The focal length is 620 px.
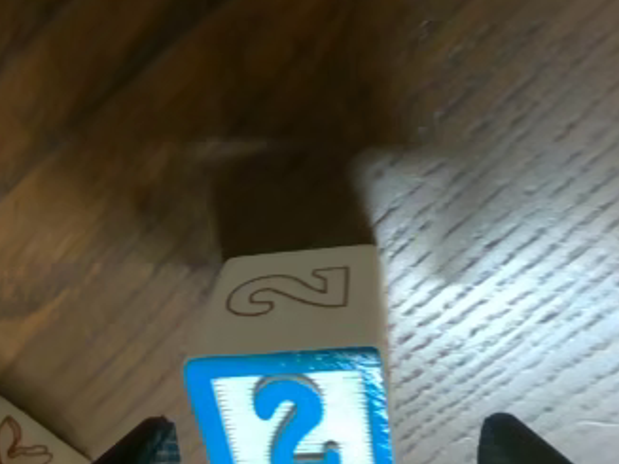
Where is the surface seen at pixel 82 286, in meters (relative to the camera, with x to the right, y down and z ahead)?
(-0.045, 0.011, 0.123)

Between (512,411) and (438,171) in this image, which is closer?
(438,171)

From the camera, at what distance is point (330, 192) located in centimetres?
10.9

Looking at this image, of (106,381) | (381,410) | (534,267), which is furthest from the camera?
(106,381)

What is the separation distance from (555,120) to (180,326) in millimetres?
80

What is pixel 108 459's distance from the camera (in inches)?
3.06

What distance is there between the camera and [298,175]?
0.108m

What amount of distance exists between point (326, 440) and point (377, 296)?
0.92 inches

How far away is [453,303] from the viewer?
11.7cm

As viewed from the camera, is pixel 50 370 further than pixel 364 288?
Yes

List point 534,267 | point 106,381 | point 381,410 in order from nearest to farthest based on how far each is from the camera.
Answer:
point 381,410 → point 534,267 → point 106,381

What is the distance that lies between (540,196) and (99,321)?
89mm

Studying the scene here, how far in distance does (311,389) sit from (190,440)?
0.207ft

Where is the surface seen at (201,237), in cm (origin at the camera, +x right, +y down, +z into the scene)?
(-2.0, 0.1, 11.5)

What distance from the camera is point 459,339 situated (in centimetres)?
12.0

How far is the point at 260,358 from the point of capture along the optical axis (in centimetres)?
8.9

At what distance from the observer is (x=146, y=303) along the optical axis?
0.124 meters

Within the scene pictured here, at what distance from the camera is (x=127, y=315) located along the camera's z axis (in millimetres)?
125

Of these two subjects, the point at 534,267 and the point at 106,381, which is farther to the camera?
the point at 106,381

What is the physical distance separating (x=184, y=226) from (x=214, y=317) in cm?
2.3

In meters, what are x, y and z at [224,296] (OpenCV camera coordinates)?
(-0.014, 0.011, 0.105)

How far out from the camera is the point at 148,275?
0.395 ft

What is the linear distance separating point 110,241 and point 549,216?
0.265ft
